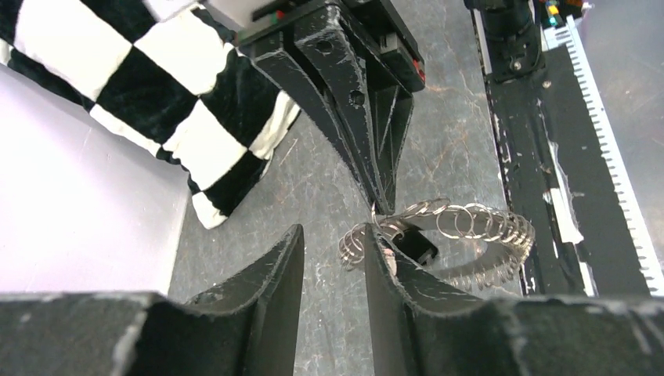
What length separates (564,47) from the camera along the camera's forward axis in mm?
484

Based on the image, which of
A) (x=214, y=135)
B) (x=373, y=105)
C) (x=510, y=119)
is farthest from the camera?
(x=214, y=135)

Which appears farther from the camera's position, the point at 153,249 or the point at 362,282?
the point at 153,249

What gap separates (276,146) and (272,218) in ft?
0.540

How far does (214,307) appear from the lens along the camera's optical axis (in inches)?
2.66

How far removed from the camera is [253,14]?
0.544 feet

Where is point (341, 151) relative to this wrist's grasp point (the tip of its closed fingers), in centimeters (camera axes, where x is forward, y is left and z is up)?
(4.8, -0.5, 4.0)

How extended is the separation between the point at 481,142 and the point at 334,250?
0.285 meters

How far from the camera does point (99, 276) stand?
0.669 meters

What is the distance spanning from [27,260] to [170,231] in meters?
0.267

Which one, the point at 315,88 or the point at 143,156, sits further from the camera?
the point at 143,156

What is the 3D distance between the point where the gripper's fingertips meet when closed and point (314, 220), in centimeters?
46.2

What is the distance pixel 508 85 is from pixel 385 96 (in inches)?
15.48

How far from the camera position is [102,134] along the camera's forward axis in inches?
28.50

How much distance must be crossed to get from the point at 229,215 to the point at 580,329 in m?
0.745

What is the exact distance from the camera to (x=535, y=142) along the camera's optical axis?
1.508ft

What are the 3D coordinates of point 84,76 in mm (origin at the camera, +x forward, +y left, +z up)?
(607, 457, 204)

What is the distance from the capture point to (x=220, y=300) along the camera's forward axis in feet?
0.238

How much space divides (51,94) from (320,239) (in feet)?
1.970

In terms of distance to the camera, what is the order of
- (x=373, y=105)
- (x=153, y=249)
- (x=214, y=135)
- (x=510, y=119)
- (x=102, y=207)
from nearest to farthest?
(x=373, y=105) → (x=510, y=119) → (x=214, y=135) → (x=102, y=207) → (x=153, y=249)

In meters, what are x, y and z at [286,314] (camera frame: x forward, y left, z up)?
(0.094, 0.014, -0.035)

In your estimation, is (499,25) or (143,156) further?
(143,156)

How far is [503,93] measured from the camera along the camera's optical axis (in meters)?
0.510

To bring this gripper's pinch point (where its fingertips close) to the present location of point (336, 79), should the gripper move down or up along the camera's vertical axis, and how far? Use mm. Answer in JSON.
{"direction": "up", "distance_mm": 73}

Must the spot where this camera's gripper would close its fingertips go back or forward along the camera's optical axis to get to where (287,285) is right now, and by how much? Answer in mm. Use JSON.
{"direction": "back", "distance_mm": 55}

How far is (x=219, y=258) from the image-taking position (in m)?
0.701

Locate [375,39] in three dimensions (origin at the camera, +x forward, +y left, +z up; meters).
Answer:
(0.183, -0.021, 0.081)
